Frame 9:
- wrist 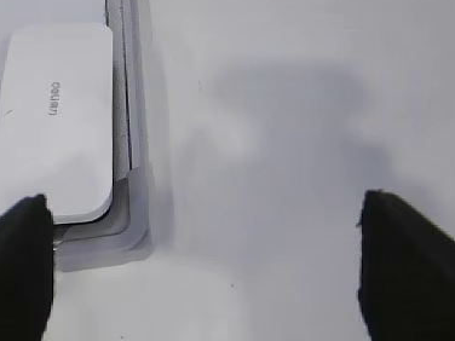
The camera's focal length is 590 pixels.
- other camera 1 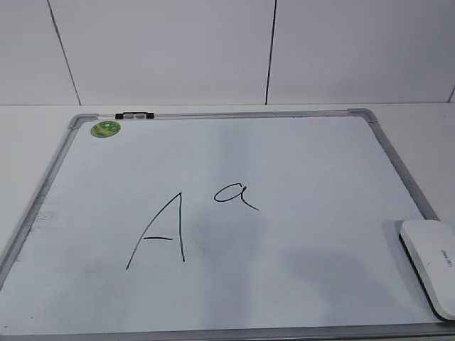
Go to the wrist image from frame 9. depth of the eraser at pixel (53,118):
32.2 cm
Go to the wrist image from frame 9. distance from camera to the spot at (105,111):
32.8 cm
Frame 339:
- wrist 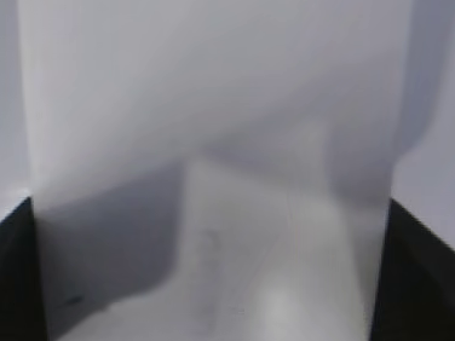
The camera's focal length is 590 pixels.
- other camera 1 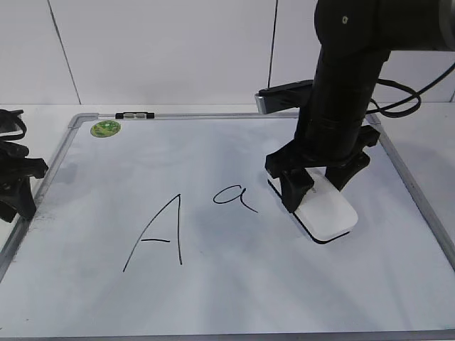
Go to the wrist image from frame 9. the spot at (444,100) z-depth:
40.2 cm
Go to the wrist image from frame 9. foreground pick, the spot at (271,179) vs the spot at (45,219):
the spot at (45,219)
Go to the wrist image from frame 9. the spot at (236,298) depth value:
32.4 cm
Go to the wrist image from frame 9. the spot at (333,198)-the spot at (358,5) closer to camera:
the spot at (333,198)
